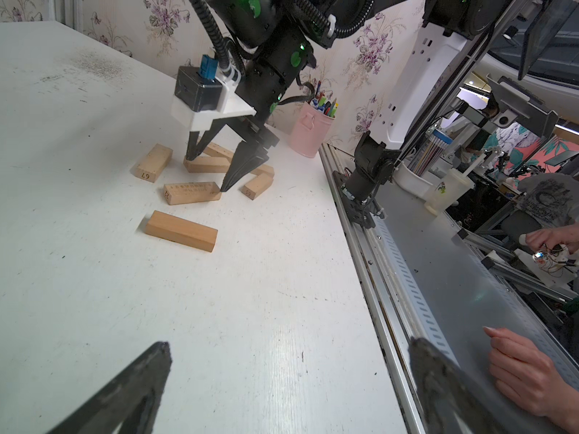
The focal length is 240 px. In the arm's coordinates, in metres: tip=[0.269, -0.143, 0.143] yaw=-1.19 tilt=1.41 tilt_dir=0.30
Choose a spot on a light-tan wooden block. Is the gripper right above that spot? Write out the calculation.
Light-tan wooden block: at (181, 231)
Going straight down, the gripper lands: below the image
Offset right in the image ~ -0.083 m
Offset up in the image ~ 0.160 m
Image right, in the arm's axes = (cos(yaw), sin(yaw)) = (cos(-1.19), sin(-1.19)) = (0.372, -0.928)
Image up, in the arm's axes = (-sin(yaw), cos(yaw)) = (0.928, 0.372)
Move = offset right * image right + offset up * image up = -0.083 * (0.372, -0.928) + 0.160 * (0.928, 0.372) = (0.118, 0.137) m
Goal = tip + move = (0.269, -0.143) + (0.118, 0.137) = (0.387, -0.006) m
Distance to move = sqrt(0.118**2 + 0.137**2) = 0.181 m
Lined up (within 0.02 m)? 0.181 >= 0.02, so no
